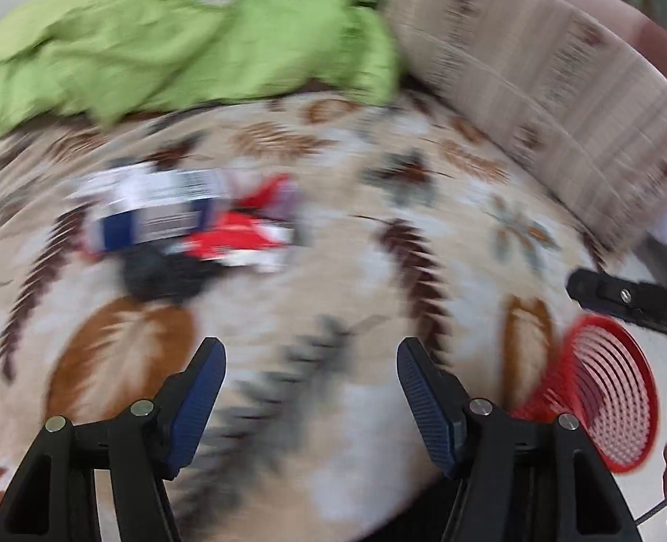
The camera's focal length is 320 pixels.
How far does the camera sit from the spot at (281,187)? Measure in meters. ~0.285 m
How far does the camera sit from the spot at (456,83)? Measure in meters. ~0.593 m
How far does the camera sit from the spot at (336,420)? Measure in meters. ~0.208 m
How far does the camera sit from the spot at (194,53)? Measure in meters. ~0.468 m
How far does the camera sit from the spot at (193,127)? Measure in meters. ~0.458 m
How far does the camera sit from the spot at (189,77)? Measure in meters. ~0.495 m
